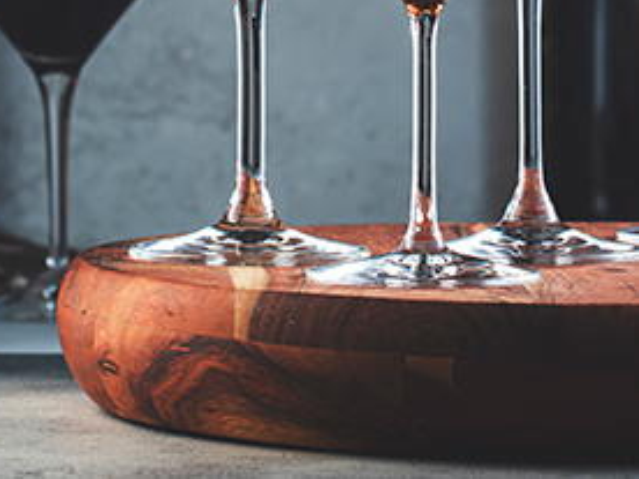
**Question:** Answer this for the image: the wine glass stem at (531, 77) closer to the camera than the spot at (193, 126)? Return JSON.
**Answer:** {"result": true}

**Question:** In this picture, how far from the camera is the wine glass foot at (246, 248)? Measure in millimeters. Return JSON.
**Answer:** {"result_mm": 1061}

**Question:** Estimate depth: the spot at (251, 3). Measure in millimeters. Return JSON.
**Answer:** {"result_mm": 1089}

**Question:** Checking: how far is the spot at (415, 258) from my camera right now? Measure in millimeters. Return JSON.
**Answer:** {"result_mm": 1012}

